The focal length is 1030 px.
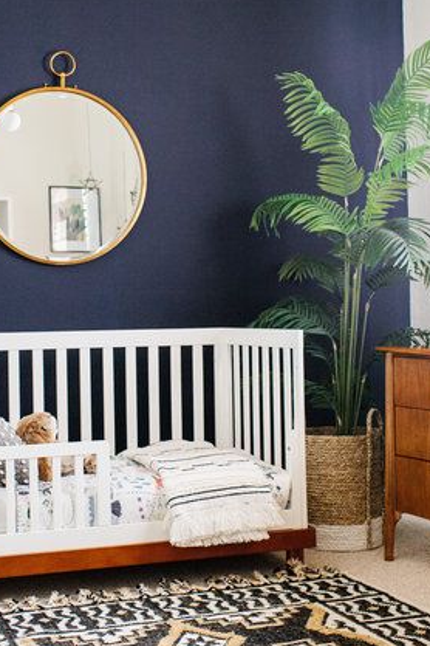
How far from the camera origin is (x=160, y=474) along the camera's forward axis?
332 cm

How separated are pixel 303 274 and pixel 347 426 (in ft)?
2.05

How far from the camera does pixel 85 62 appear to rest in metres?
4.11

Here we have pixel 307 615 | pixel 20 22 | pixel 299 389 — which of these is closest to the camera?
pixel 307 615

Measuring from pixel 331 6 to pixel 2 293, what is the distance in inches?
76.1

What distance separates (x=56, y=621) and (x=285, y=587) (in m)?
0.71

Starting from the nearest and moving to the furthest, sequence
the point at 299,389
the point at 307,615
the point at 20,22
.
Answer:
the point at 307,615, the point at 299,389, the point at 20,22

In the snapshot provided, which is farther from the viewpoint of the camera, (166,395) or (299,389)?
(166,395)

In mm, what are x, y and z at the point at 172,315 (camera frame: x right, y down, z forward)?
(-177, -33, 4265)

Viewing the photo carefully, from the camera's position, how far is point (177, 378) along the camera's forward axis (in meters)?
3.97

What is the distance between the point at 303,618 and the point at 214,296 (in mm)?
1800

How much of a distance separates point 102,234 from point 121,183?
0.22 metres

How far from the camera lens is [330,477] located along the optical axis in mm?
3707

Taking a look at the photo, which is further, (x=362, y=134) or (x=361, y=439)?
(x=362, y=134)

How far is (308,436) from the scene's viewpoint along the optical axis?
3.80 metres

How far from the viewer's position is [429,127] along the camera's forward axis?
3.85 metres

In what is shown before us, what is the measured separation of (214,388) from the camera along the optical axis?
4205 mm

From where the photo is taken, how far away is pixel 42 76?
4044mm

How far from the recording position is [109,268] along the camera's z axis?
4155 mm

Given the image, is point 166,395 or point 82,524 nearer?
point 82,524

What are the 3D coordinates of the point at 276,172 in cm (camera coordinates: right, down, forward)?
(26, -65, 442)

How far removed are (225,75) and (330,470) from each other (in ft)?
5.70

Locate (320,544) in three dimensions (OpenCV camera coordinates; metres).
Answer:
(0.37, 0.78, 3.67)
